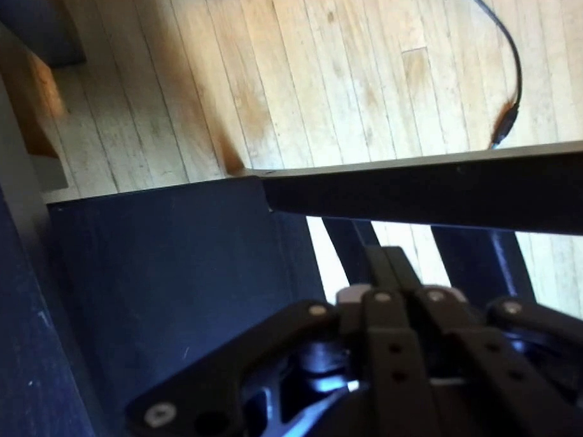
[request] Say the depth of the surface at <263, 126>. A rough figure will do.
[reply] Approximately 0.93 meters.
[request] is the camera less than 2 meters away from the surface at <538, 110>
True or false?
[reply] True
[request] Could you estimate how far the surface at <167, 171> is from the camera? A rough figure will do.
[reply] Its depth is about 0.90 meters.
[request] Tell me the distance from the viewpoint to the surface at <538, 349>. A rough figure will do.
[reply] About 0.11 meters from the camera.
